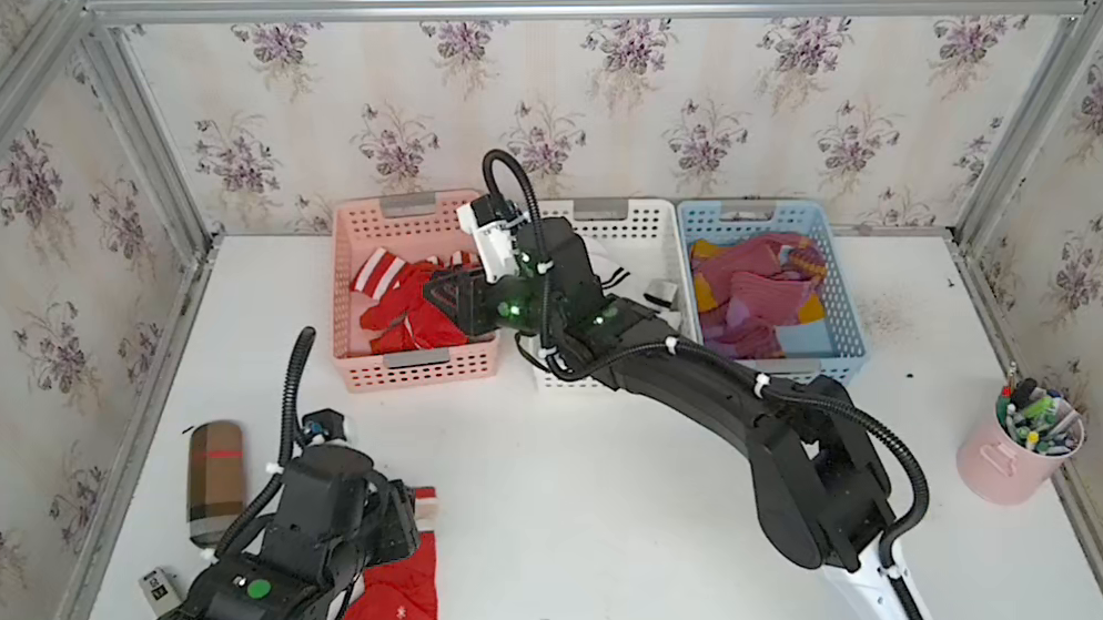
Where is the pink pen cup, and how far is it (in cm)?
(1010, 457), 87.7 cm
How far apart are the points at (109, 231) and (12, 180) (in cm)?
18.4
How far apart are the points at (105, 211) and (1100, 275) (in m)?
1.241
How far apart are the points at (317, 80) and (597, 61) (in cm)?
36.6
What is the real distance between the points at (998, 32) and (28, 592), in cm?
130.8
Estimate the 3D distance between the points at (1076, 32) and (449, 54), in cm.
77.1
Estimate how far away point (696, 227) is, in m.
1.172
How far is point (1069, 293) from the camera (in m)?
1.054
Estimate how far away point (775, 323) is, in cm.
107.6
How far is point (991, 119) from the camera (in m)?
1.122
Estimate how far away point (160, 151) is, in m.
1.099
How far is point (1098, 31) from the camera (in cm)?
97.8
